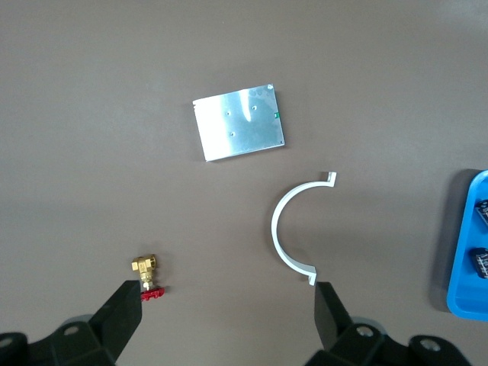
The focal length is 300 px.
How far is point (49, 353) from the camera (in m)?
0.099
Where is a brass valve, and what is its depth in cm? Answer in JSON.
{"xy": [146, 271], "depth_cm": 51.4}
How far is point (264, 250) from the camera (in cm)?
53.2
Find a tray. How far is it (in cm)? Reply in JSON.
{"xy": [467, 252], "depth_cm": 52.7}
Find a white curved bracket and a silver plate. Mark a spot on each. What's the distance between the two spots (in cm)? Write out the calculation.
White curved bracket: at (275, 226), depth: about 50.4 cm
Silver plate: at (238, 123), depth: about 47.0 cm
Offset across the image: about 17.9 cm
Depth offset = 50.4 - 47.0 = 3.4 cm
Straight-line distance = sqrt(offset across the image^2 + depth offset^2) = sqrt(17.9^2 + 3.4^2) = 18.2 cm
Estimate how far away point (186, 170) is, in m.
0.518
